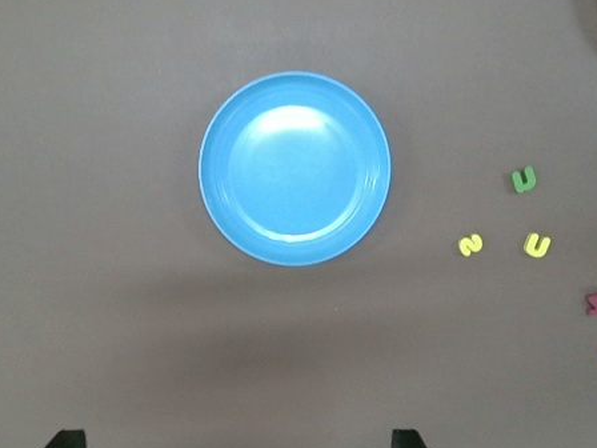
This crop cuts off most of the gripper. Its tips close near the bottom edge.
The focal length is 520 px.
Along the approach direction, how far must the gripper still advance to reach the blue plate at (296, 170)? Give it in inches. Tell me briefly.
Around 15.6 inches forward.

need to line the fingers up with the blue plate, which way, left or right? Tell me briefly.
Should be right.

